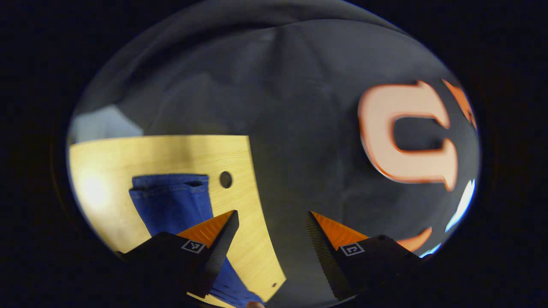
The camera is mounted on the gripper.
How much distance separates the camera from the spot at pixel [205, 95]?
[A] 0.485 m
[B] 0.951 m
[A]

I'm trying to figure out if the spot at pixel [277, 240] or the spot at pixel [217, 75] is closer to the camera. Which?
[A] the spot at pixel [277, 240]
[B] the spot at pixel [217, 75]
[B]

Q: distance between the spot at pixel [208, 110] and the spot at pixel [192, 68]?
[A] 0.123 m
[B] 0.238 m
[B]

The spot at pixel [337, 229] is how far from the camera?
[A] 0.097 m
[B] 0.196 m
[A]

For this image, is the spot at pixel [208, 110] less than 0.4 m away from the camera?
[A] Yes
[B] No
[B]

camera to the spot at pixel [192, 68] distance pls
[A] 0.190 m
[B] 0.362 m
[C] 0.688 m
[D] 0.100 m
[B]

